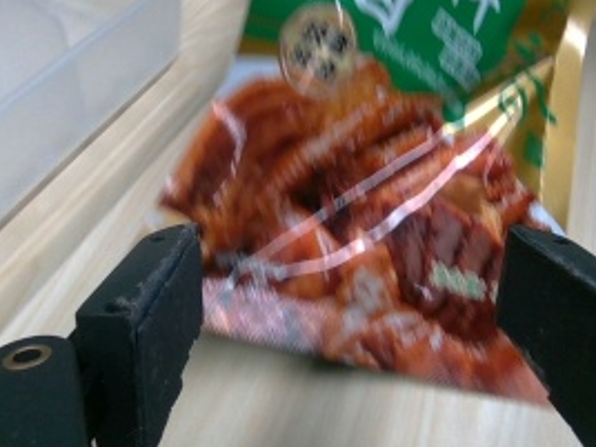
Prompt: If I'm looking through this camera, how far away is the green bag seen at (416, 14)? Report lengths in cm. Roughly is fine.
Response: 17 cm.

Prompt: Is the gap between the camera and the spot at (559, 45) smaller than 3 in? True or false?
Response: False.

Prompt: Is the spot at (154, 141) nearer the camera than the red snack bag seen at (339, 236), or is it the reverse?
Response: The red snack bag seen at (339, 236).

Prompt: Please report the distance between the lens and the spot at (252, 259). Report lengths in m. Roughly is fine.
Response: 0.16 m.

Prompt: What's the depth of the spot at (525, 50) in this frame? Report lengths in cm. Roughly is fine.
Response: 19 cm.

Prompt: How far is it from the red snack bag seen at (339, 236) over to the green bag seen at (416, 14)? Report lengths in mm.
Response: 86 mm.

